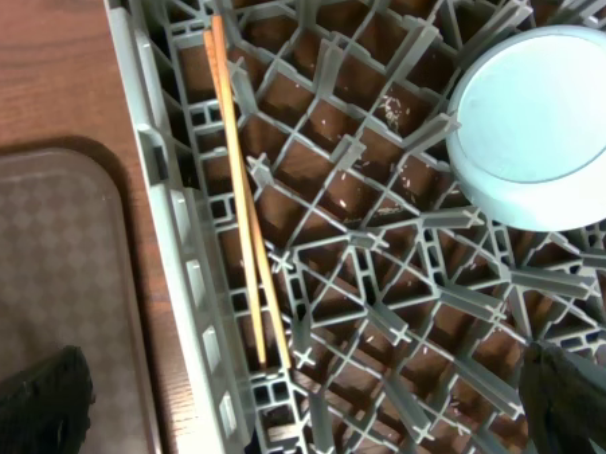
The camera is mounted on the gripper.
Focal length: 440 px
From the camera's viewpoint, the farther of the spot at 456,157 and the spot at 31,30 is the spot at 31,30.
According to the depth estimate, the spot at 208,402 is 0.222 m from the camera.
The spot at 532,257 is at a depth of 0.316 m.
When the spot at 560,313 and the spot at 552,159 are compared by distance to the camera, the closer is the spot at 552,159.
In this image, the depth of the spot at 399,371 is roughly 0.307 m.
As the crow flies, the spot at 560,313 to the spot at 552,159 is 0.138 m.
